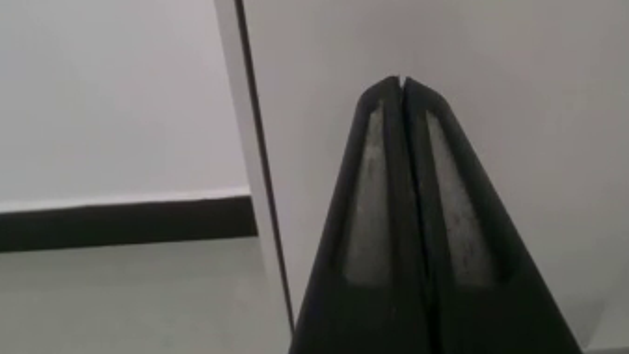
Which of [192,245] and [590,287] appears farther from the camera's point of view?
[192,245]

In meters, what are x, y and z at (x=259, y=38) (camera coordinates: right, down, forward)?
(-0.025, -0.065, 0.284)

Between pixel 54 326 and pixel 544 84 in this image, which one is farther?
pixel 54 326

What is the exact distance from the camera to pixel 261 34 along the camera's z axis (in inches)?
11.17

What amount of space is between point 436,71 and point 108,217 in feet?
1.85

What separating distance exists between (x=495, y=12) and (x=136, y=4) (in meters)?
0.40

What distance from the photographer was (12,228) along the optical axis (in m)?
0.78

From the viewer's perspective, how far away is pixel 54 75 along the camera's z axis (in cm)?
63.7

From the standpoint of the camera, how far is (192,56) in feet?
2.05

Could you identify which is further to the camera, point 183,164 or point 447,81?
point 183,164

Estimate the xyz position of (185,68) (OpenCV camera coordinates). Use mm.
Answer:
(-131, -112, 633)

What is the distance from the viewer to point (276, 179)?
1.149 feet

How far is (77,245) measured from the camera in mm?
796

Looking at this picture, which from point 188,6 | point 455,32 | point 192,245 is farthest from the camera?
point 192,245

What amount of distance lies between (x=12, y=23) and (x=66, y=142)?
0.494 feet

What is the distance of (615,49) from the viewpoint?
0.30 m

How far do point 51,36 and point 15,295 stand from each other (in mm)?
342

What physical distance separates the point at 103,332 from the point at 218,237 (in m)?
0.17

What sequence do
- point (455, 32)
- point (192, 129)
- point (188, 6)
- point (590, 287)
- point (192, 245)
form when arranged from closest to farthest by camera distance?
1. point (455, 32)
2. point (590, 287)
3. point (188, 6)
4. point (192, 129)
5. point (192, 245)

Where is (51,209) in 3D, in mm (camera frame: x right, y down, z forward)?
(-314, 37, 763)

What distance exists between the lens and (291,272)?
1.355 feet

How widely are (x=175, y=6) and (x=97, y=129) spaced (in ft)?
0.60

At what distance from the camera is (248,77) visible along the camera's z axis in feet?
0.98
